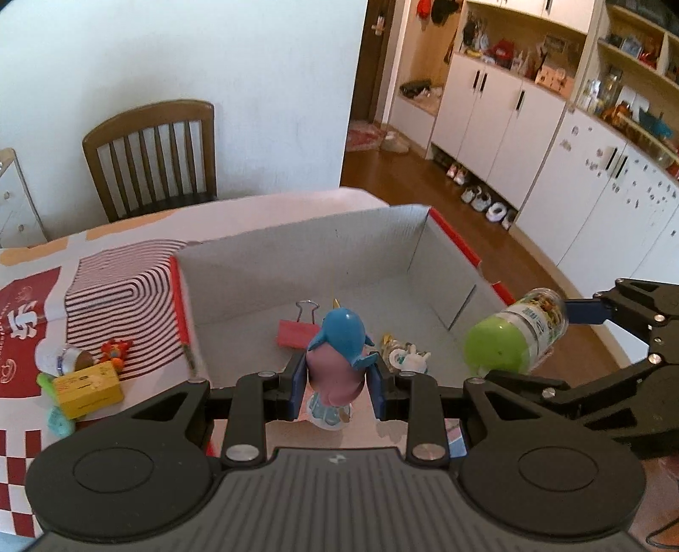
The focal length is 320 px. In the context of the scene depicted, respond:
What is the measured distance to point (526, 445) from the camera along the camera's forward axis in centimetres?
5.3

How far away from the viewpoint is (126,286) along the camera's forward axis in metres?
0.326

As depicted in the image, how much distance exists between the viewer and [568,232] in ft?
4.789

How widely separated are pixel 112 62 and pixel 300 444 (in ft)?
3.589

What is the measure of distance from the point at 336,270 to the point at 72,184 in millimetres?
1089

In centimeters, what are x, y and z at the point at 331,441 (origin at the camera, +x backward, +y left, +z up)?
(-26.2, 0.5, -14.2)

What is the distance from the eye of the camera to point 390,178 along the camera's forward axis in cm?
217.4

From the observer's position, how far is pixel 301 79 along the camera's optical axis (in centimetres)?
94.1

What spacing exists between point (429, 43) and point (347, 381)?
10.151ft

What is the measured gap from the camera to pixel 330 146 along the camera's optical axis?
1207mm

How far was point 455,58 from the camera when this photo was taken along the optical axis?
5.809 feet

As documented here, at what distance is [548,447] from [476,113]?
7.657 feet

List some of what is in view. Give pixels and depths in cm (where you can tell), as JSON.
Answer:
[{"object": "binder clip", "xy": [297, 333], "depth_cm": 30.3}, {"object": "open box", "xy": [297, 251], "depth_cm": 31.4}, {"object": "chair", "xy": [157, 157], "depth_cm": 90.9}, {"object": "tabletop", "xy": [26, 382]}]

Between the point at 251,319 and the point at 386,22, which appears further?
the point at 386,22

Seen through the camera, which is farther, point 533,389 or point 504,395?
point 533,389

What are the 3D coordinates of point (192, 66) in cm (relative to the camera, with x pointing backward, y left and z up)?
(-74.7, 44.9, 67.9)

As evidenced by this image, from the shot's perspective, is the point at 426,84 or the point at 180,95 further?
the point at 426,84

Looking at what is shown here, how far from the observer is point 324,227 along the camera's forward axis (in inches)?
12.12
